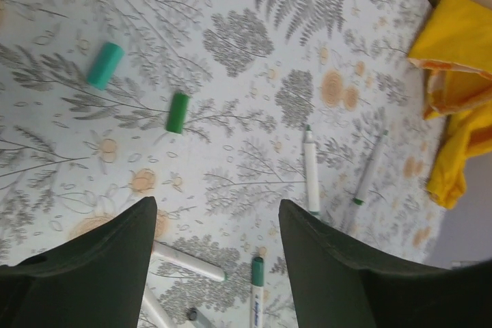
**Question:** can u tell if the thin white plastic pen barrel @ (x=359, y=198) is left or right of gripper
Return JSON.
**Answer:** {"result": "right"}

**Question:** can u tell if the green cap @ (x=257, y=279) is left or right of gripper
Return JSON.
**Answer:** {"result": "right"}

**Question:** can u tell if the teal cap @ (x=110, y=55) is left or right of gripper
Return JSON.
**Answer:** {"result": "left"}

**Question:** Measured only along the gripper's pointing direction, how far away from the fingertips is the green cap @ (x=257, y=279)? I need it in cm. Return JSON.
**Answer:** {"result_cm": 3}

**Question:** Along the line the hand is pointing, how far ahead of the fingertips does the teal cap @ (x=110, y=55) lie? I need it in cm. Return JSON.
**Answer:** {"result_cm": 10}

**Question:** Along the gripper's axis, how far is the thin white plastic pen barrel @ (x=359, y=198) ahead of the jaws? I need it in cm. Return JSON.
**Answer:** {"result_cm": 15}

